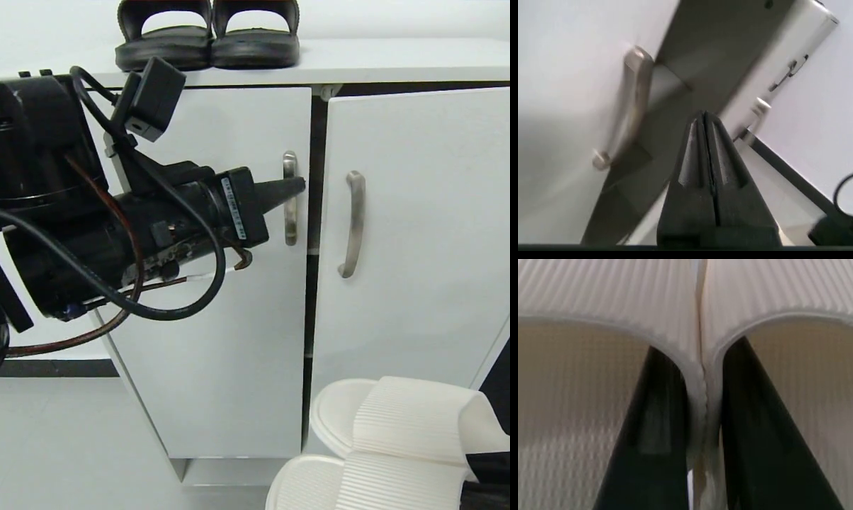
How far off is the spot at [522, 380] from the spot at [718, 401] in cm? A rough figure will do. Answer: 7
Depth to the spot at [748, 420], please. (in cm) A rough figure will do. Answer: 8
What depth does the camera see the spot at [592, 389] at in cm? A rough figure will do. Answer: 13
Farther one, the spot at [522, 380] or the spot at [718, 401]? Answer: spot at [522, 380]
is the spot at [554, 355] closer than 20 cm to the camera
(Y/N) Answer: Y
Can you estimate how far the spot at [592, 389] is from the spot at [748, 420] in cm? A rough figure will do. Answer: 7
If I'm looking through this camera, how far away is the spot at [586, 367] in cm? A rough figure will do. Answer: 13
What's the depth to the spot at [536, 432] in cm? A rough figure will do. Answer: 12
